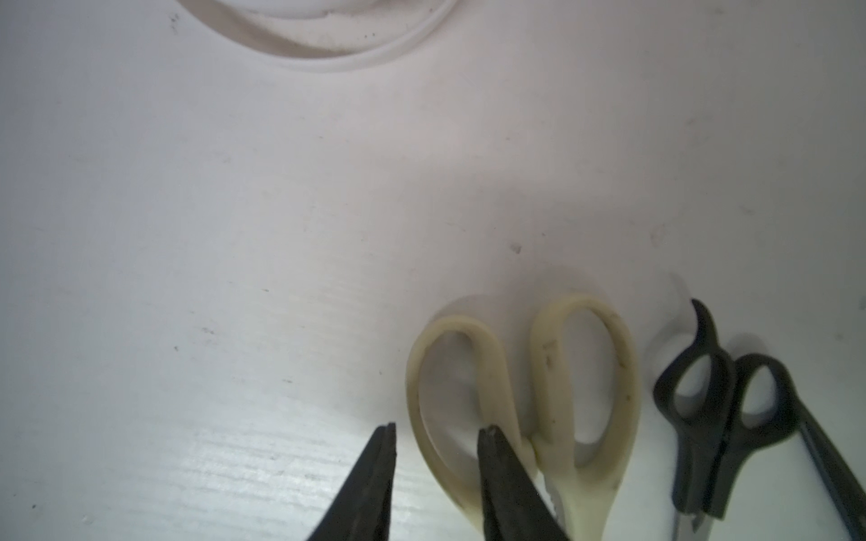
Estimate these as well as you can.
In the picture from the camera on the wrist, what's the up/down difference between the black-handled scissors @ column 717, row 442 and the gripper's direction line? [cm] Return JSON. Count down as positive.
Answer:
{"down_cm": 1.6}
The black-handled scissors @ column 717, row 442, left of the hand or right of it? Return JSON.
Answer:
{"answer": "right"}
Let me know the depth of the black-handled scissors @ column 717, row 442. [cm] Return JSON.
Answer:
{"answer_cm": 11.2}
